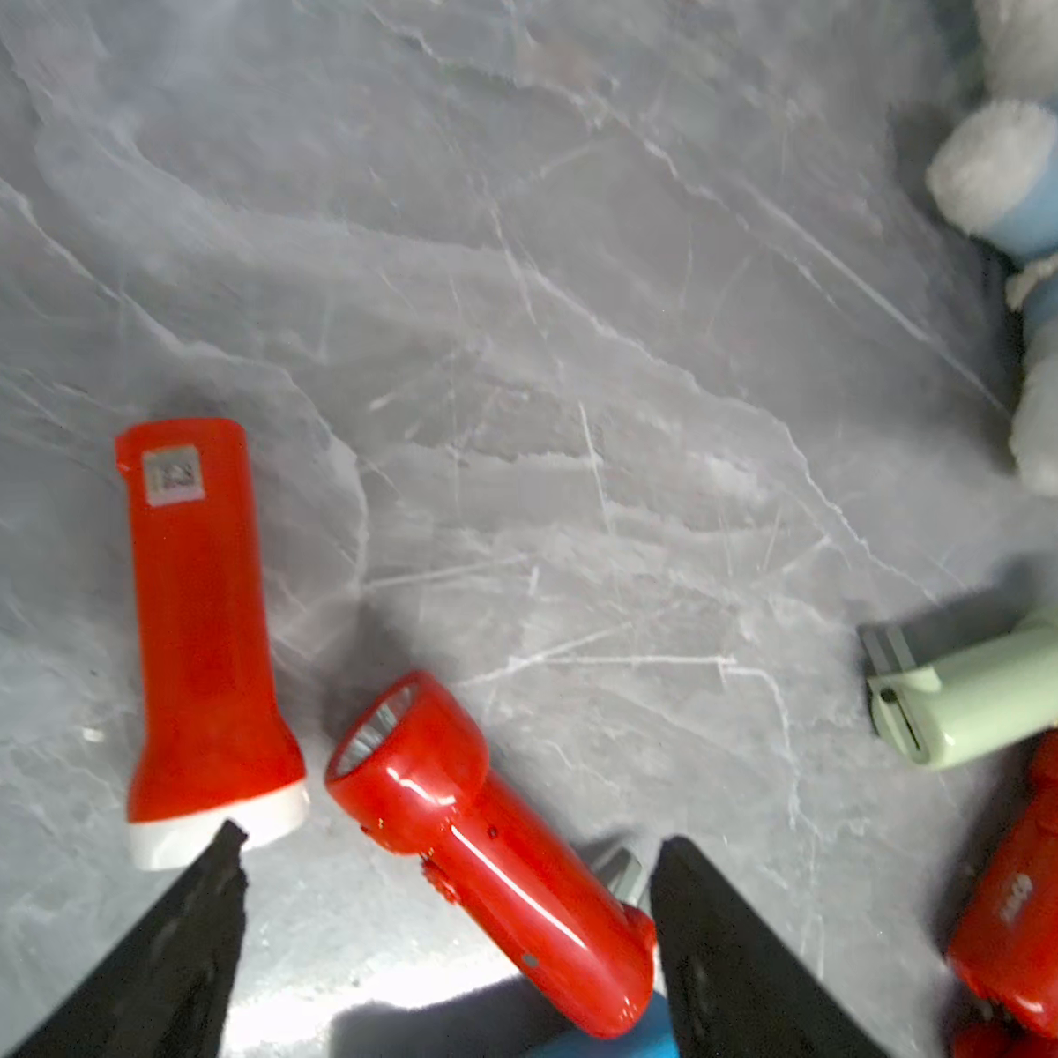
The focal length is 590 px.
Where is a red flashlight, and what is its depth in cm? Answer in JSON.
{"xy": [410, 777], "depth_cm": 16.7}
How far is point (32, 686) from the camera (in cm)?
18.2
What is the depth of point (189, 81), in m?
0.221
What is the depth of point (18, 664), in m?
0.182
